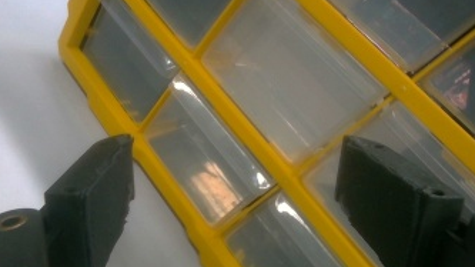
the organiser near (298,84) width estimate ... 80 mm.
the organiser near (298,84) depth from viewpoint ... 217 mm.
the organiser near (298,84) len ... 112 mm.
